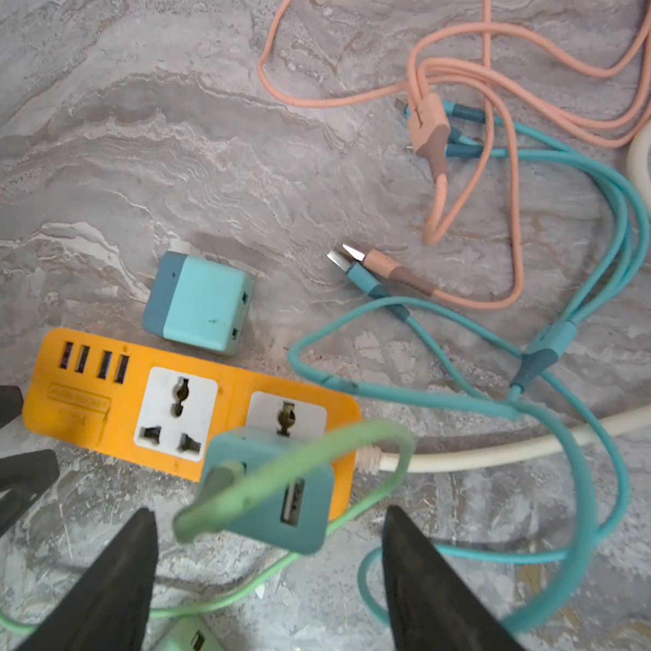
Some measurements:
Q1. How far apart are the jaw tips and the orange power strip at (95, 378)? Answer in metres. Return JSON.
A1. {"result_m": 0.120}

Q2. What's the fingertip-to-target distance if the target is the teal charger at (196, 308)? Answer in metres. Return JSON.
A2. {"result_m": 0.109}

